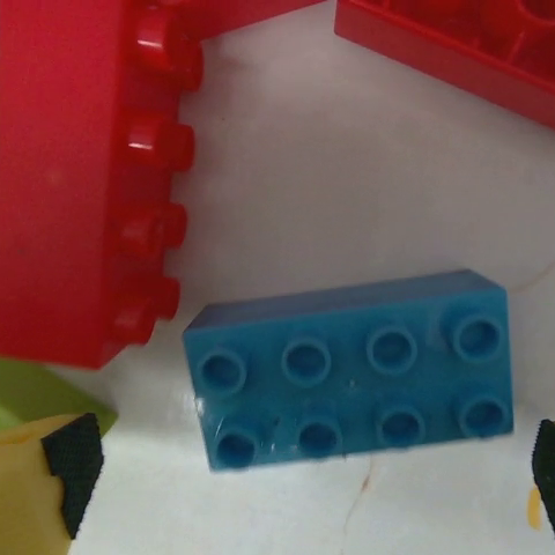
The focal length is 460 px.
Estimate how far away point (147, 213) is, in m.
0.08
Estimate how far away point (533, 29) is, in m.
0.08
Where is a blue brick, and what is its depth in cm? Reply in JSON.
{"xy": [391, 364], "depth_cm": 8.7}
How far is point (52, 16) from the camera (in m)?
0.07
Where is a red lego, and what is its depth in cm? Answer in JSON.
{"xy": [96, 72], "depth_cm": 6.8}
